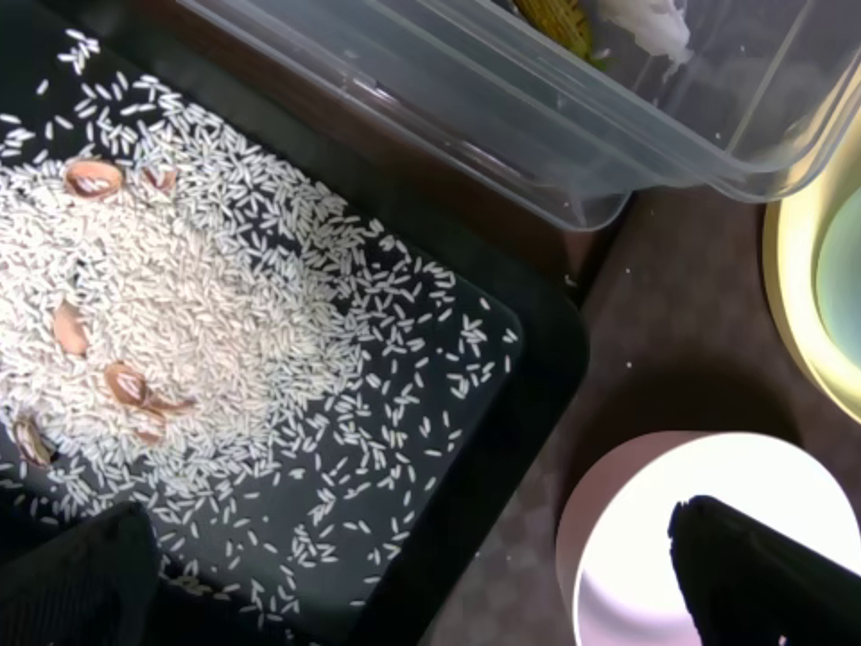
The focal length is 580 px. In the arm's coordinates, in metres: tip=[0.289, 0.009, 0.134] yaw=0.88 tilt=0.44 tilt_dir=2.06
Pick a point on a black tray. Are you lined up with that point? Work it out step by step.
Black tray: at (479, 483)
Spot straight below the gripper: (344, 389)
Error right in the image ≈ 0.053 m
Error up in the image ≈ -0.037 m
Image right, in the arm's axes = (cos(yaw), sin(yaw)) = (cos(0.88), sin(0.88)) = (0.637, 0.771)
Image up, in the arm's axes = (-sin(yaw), cos(yaw)) = (-0.771, 0.637)
Move = error right * image right + error up * image up = 0.053 * (0.637, 0.771) + (-0.037) * (-0.771, 0.637) = (0.062, 0.017) m
New position = tip + move = (0.289, 0.009) + (0.062, 0.017) = (0.351, 0.026) m
Distance to move = sqrt(0.062^2 + 0.017^2) = 0.064 m
Lined up (within 0.02 m)? 0.064 >= 0.02, so no
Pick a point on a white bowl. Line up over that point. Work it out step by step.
White bowl: at (738, 467)
Spot straight below the gripper: (344, 389)
Error right in the image ≈ 0.161 m
Error up in the image ≈ -0.032 m
Image right, in the arm's axes = (cos(yaw), sin(yaw)) = (cos(0.88), sin(0.88)) = (0.637, 0.771)
Image up, in the arm's axes = (-sin(yaw), cos(yaw)) = (-0.771, 0.637)
Move = error right * image right + error up * image up = 0.161 * (0.637, 0.771) + (-0.032) * (-0.771, 0.637) = (0.127, 0.104) m
New position = tip + move = (0.289, 0.009) + (0.127, 0.104) = (0.416, 0.113) m
Distance to move = sqrt(0.127^2 + 0.104^2) = 0.164 m
Already lined up (within 0.02 m)? 0.164 >= 0.02, so no
